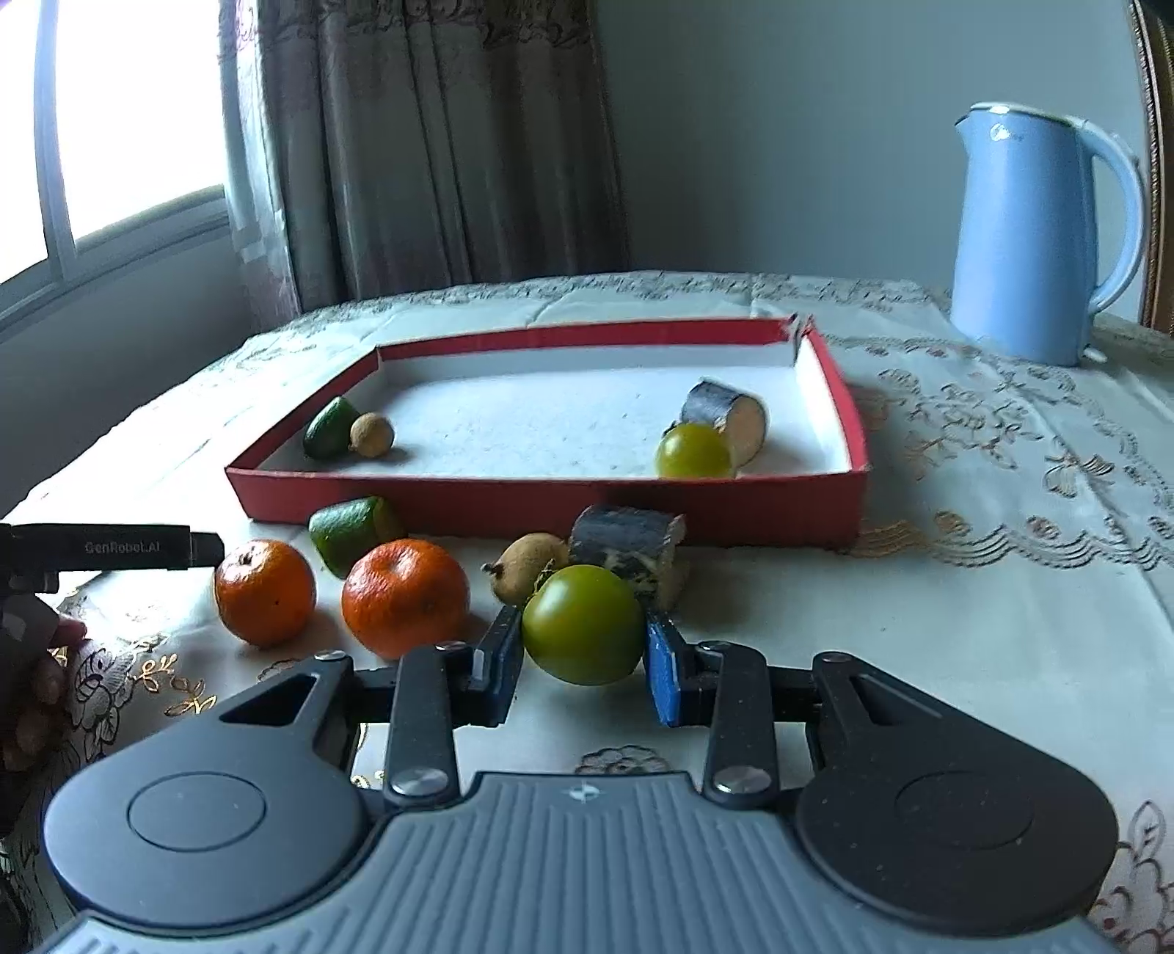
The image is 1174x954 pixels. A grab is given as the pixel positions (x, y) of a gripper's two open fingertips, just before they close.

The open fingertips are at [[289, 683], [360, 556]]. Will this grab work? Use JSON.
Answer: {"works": false, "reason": "slips"}

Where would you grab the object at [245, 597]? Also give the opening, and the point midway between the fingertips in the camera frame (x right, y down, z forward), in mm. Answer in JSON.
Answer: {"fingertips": [[206, 643], [340, 578]], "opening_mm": 65, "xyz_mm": [-123, 48, 190]}

